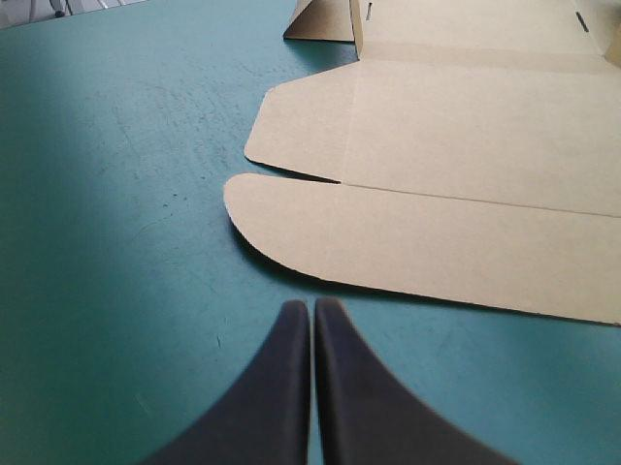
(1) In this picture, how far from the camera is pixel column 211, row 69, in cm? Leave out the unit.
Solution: 56.7
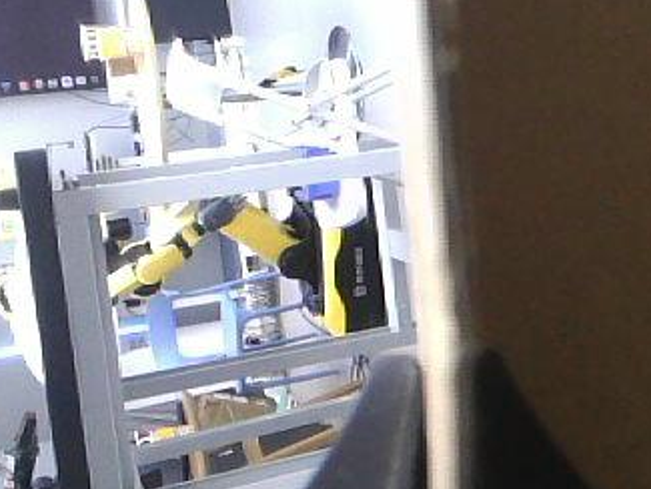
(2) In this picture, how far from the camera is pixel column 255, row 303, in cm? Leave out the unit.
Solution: 440.6
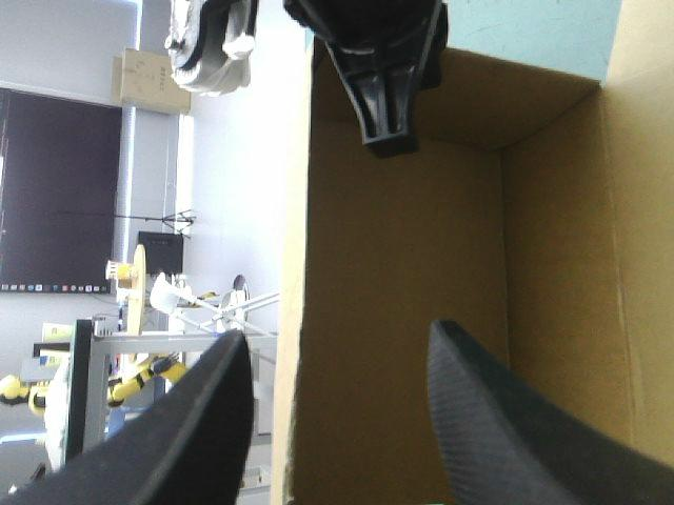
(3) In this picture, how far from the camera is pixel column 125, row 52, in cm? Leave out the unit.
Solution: 502.4
